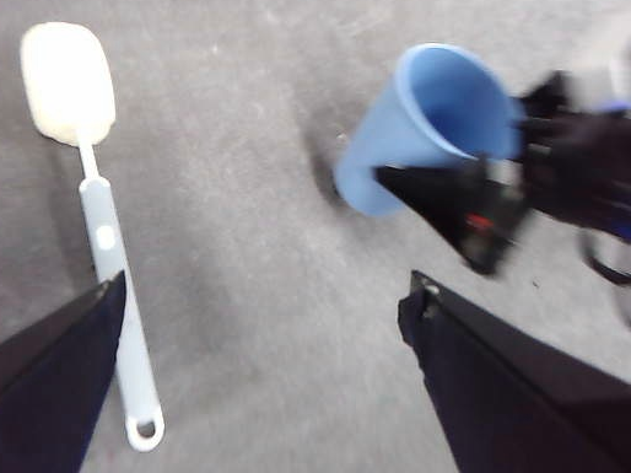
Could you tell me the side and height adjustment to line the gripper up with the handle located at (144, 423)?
0.070 m to the left, then 0.170 m down
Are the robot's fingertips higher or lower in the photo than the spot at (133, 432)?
higher
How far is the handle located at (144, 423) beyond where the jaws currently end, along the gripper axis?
approximately 0.135 m
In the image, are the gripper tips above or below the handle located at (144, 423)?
above
